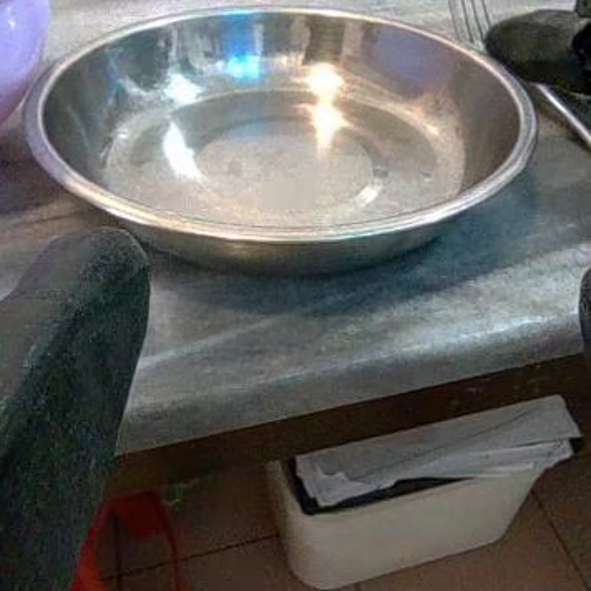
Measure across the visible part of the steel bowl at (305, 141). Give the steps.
Physical span ≈ 14.9 cm
Opposite edges: (29, 141), (535, 141)
Span in pixels = 535 − 29 = 506 px
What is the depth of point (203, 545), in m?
0.87
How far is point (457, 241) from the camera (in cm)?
21.8
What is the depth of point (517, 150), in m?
0.20
